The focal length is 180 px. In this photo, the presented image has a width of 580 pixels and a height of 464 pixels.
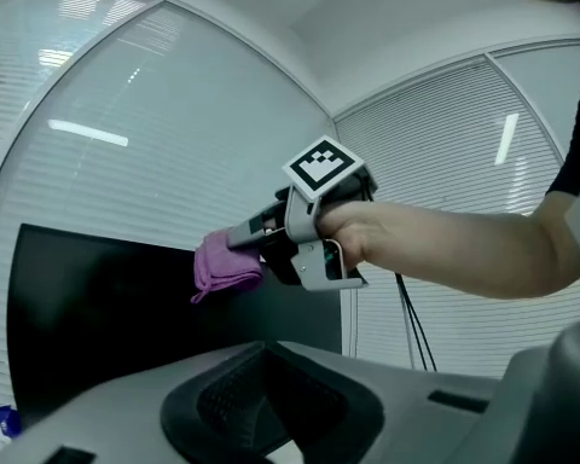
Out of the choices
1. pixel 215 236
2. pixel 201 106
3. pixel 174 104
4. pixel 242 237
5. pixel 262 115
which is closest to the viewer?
pixel 242 237

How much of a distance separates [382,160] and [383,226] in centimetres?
106.6

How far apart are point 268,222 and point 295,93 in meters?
1.164

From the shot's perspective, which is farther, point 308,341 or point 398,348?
point 398,348

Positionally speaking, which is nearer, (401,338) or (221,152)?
(221,152)

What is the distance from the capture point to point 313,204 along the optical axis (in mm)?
172

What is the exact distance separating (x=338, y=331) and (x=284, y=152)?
680 millimetres

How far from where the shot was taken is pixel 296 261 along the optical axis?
195mm

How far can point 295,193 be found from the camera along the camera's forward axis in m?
0.185

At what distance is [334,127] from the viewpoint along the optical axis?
4.306ft

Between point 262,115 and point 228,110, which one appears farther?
point 262,115

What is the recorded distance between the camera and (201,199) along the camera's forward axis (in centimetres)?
41.7

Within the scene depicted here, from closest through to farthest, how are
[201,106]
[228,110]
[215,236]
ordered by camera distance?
[215,236] → [201,106] → [228,110]

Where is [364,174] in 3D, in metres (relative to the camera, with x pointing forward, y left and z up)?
(0.187, -0.078, 0.061)

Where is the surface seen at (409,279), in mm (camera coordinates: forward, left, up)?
(796, -579, -213)

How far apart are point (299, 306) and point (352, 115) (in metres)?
1.419

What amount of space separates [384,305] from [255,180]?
2.710 feet

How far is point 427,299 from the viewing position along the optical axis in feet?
2.358

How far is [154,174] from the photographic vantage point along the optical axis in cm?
33.8

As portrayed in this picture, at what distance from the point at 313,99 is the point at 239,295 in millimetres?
1413

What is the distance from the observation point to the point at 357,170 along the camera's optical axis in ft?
0.584

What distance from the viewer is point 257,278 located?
23.1cm

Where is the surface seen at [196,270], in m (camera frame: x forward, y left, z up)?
(0.210, 0.119, -0.047)
